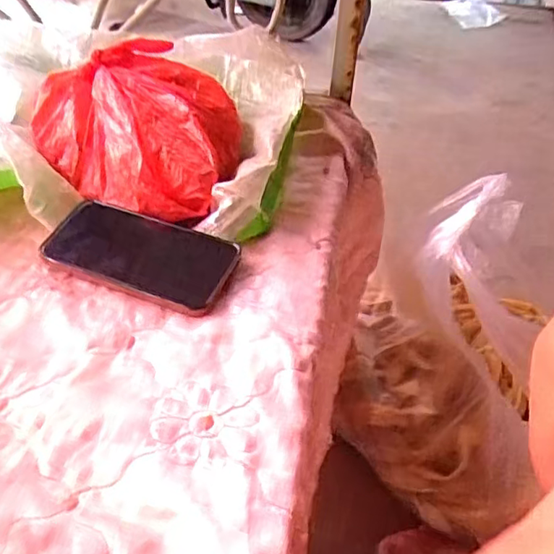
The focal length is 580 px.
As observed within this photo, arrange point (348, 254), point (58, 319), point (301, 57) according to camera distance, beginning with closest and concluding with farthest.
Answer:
1. point (58, 319)
2. point (348, 254)
3. point (301, 57)

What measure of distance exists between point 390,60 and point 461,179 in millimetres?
559

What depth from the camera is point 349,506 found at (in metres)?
0.711

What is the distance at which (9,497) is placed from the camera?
0.337 metres

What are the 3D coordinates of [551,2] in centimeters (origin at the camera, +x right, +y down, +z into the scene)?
(104.8, -104.8, 220.9)

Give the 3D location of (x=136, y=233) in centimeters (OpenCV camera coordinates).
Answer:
(-12.3, -3.8, 50.5)

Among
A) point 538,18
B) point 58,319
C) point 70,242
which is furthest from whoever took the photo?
point 538,18

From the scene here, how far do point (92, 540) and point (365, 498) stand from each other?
1.520 feet

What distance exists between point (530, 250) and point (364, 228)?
22.22 inches

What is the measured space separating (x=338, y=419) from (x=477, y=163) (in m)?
0.899

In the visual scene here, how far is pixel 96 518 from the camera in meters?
0.330

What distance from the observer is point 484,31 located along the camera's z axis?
6.627 feet

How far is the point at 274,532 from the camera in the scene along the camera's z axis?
334mm

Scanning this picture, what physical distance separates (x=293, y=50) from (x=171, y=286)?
55.62 inches

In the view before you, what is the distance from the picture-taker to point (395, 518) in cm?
70.3

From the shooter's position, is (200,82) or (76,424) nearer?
(76,424)

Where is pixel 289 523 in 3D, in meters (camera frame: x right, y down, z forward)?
(0.007, 0.145, 0.341)

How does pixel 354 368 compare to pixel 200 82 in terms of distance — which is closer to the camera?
pixel 200 82

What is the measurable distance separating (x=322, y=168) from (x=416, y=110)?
974 millimetres

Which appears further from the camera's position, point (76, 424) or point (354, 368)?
point (354, 368)

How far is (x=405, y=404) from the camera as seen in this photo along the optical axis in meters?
0.708

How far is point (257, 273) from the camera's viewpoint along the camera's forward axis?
0.497 metres

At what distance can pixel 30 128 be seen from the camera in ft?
1.885
